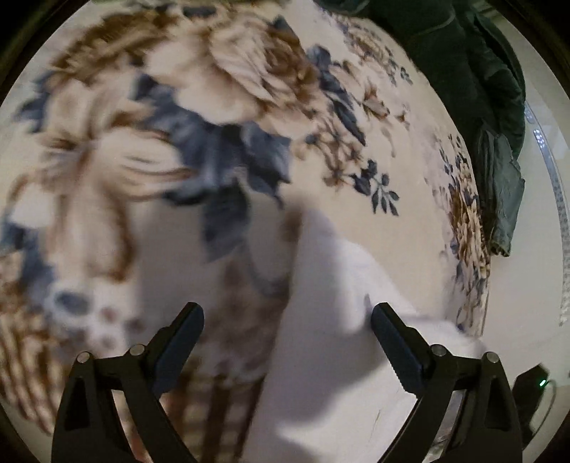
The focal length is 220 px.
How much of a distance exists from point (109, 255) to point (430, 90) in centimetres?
66.9

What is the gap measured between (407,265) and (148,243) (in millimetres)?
247

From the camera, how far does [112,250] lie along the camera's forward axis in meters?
0.098

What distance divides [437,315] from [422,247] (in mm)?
116

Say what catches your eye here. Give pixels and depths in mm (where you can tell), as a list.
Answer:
- floral blanket [221, 118]: 142 mm
- dark green garment [492, 118]

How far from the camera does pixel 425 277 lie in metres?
0.240

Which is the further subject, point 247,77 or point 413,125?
point 413,125

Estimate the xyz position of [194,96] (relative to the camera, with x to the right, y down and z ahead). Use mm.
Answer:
(-73, -116, 133)

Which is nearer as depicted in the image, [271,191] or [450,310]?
[271,191]

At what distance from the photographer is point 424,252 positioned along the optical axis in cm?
24.0

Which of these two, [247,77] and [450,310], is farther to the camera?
[450,310]

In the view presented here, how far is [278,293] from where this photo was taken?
0.471 ft

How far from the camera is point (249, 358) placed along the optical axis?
0.421 feet

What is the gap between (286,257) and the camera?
0.492 feet

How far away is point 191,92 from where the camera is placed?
0.132 metres

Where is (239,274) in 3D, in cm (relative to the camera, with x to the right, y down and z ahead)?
(-2.9, 2.0, 13.3)

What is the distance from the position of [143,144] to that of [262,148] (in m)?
0.089

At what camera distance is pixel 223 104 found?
0.143 m
